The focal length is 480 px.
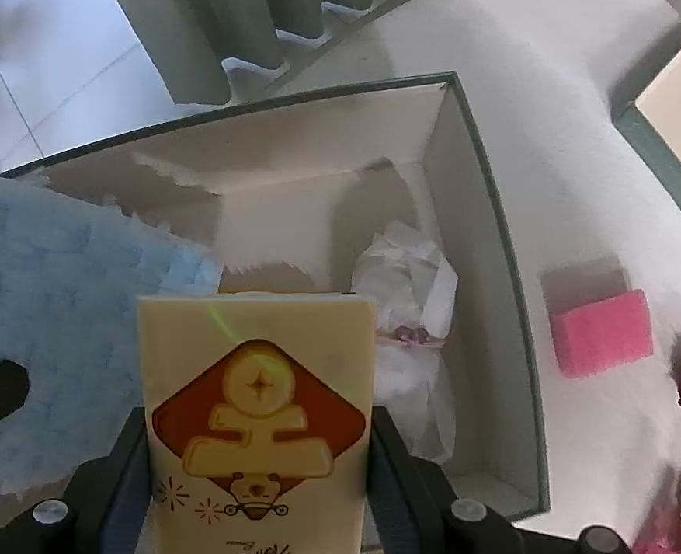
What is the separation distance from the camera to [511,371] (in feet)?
0.646

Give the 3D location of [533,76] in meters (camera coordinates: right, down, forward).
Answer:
(0.148, -0.147, 0.313)

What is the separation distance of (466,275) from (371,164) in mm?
91

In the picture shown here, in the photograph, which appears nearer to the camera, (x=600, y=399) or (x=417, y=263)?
(x=417, y=263)

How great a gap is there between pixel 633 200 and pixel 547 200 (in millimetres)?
73

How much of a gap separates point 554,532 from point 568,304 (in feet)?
0.461

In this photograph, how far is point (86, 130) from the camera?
90.1cm

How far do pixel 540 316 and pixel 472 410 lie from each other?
7.1cm

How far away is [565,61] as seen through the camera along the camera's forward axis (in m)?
0.316

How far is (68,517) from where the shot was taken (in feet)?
0.215

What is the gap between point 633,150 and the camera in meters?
0.300

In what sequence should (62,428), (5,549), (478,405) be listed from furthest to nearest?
(478,405)
(62,428)
(5,549)

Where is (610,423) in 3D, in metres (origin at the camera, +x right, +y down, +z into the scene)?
(0.176, 0.088, 0.260)

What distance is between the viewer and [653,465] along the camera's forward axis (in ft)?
0.828

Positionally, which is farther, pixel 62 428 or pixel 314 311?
pixel 62 428

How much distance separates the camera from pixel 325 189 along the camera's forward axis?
288mm

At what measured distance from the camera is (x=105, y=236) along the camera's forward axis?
0.573 ft

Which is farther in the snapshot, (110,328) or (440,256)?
(440,256)

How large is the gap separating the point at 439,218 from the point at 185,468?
22.1 cm

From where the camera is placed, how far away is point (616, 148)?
30.1 centimetres

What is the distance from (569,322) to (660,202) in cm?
13.5

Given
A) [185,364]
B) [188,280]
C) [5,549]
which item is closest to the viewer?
[5,549]

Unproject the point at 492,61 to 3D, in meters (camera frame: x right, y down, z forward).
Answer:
(0.117, -0.156, 0.315)
